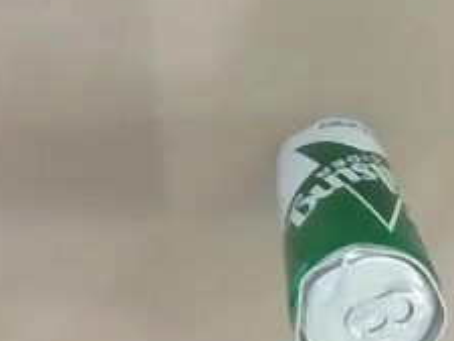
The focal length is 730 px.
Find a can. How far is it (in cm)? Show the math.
Position in the image: (368, 309)
Opposite edges: (286, 261), (419, 236)
Apparent size = sqrt((419 - 286)^2 + (261 - 236)^2) = 135 px
True size: about 4.5 cm
Depth = focal length * true size / apparent size = 730 * 4.5 / 135 = 24.3 cm
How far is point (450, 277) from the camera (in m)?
0.37
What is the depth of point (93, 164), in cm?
35.6
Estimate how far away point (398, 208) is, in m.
0.25
